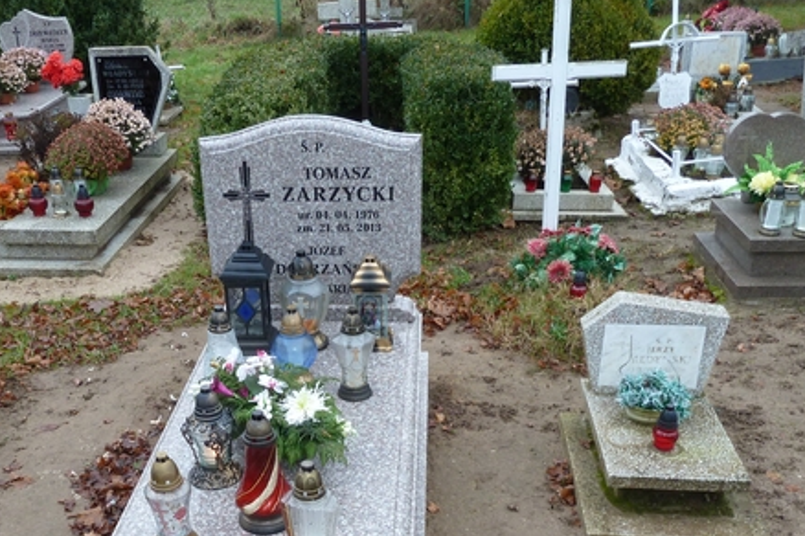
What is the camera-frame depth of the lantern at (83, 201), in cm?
513.7
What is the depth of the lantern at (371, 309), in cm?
313.3
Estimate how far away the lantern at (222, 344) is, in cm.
313.1
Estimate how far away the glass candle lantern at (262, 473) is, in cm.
234.6
